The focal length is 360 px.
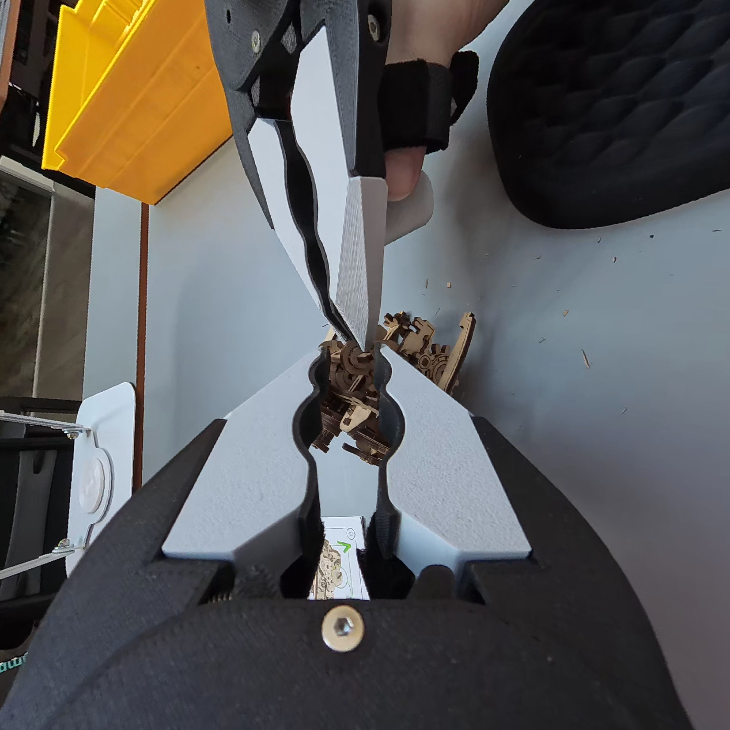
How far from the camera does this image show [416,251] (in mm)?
218

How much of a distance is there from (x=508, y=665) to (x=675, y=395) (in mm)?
142

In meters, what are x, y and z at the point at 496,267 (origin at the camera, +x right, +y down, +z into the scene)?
(0.067, -0.050, 0.189)

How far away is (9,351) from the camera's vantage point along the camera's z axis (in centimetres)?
384.8

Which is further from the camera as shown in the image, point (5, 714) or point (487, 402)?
point (487, 402)

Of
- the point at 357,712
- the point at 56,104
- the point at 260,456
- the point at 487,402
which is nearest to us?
the point at 357,712

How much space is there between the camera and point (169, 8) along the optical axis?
0.245 m

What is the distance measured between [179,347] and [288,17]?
302mm

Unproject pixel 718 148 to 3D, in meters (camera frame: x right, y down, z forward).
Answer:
(0.125, -0.076, 0.134)

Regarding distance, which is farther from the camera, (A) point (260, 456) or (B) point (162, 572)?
(A) point (260, 456)

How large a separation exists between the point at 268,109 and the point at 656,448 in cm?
20.5

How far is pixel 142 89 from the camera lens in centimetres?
29.5

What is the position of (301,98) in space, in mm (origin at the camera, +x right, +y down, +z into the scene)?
(-22, -89, 123)

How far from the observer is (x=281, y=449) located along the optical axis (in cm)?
8.4

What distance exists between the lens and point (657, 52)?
0.151 metres

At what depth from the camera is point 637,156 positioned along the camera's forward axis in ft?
0.481

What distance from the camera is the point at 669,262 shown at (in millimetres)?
150

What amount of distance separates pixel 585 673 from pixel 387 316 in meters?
0.135

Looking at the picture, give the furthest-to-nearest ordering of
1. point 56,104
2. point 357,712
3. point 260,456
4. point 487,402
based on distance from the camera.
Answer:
1. point 56,104
2. point 487,402
3. point 260,456
4. point 357,712

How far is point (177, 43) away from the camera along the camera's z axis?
0.266 m

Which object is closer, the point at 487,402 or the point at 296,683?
the point at 296,683

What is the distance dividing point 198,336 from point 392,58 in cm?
28.3

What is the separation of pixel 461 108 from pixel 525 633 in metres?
0.183
